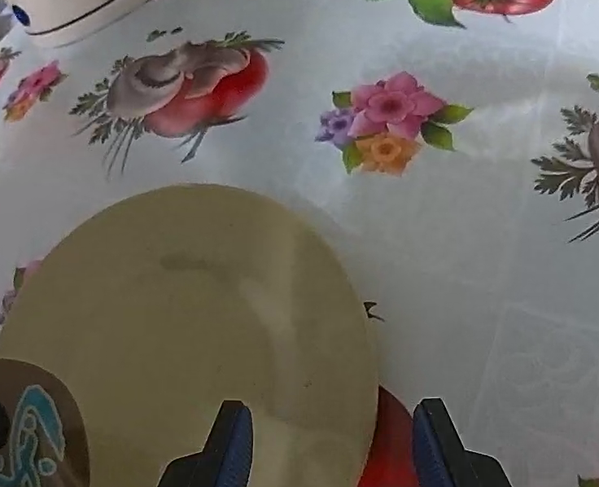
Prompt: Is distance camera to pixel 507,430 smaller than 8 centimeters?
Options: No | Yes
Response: No

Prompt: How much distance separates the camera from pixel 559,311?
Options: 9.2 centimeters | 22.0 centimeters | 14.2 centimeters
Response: 14.2 centimeters

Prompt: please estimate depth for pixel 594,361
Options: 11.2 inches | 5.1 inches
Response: 5.1 inches

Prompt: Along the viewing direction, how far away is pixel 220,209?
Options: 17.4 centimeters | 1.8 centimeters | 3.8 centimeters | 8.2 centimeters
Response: 17.4 centimeters

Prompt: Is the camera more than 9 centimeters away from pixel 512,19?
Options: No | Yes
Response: Yes

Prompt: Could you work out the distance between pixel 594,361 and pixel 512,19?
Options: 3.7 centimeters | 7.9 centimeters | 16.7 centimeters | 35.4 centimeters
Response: 16.7 centimeters

